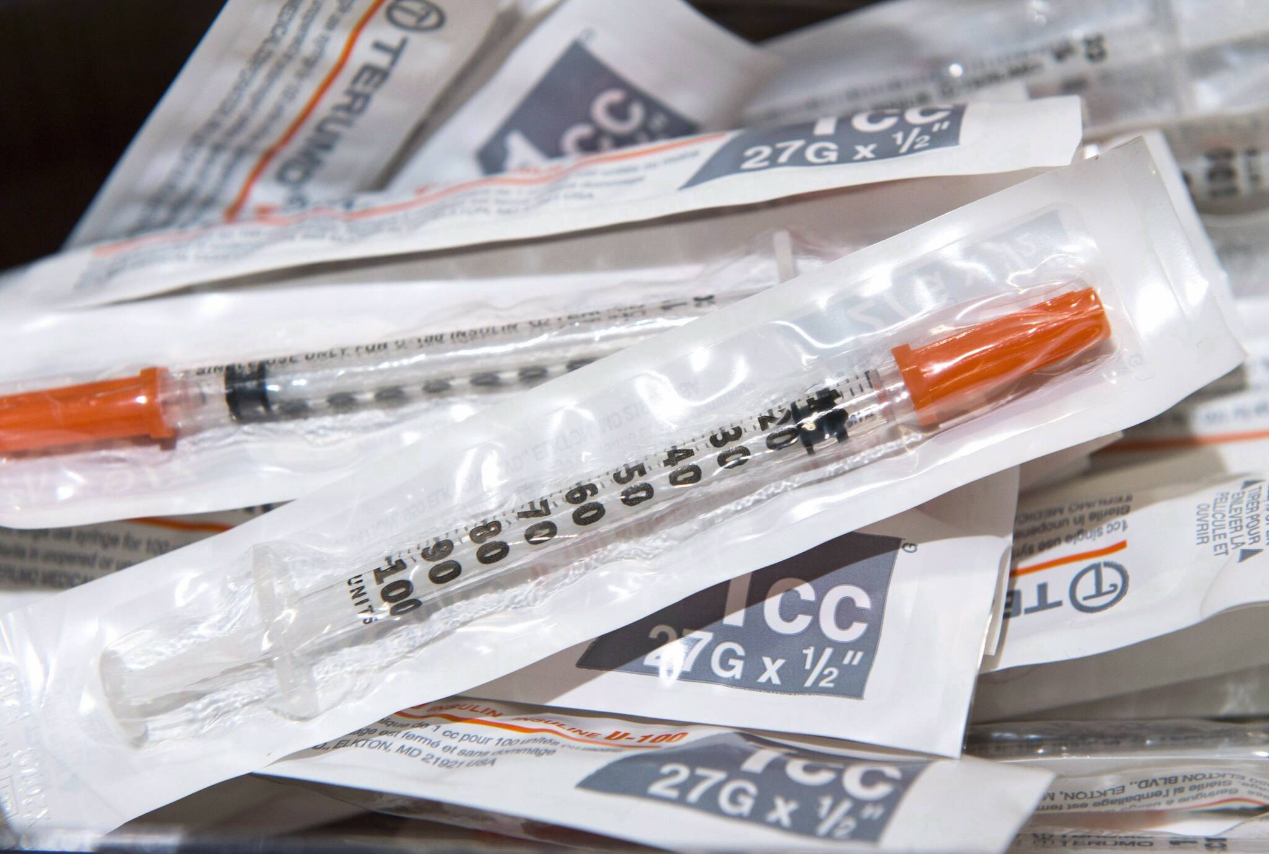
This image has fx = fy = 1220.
- I'm curious how wide the orange needle cap @ (997,354) is. I need it in inches.
- ~0.3 in
- Okay, and how long is the orange needle cap @ (997,354)? I need it in inches.
- ~1.0 in
- Say how far the sterile medical packaging @ (670,779) is from the orange needle cap @ (997,354). I need it in inches.
- ~2.5 in
